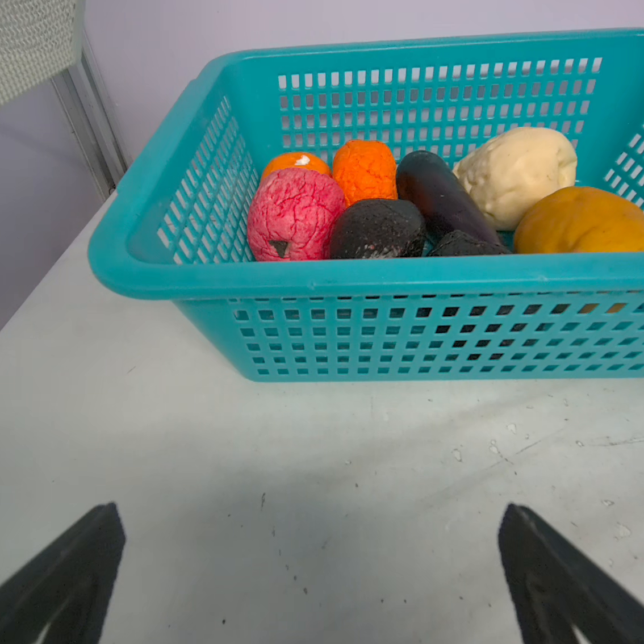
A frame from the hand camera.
Which direction, right or left, takes the gripper farther from the eggplant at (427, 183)?
A) right B) left
-> B) left
If the gripper moves 10 cm straight forward, do its fingertips overshoot the position level with the eggplant?
A) No B) Yes
-> A) No
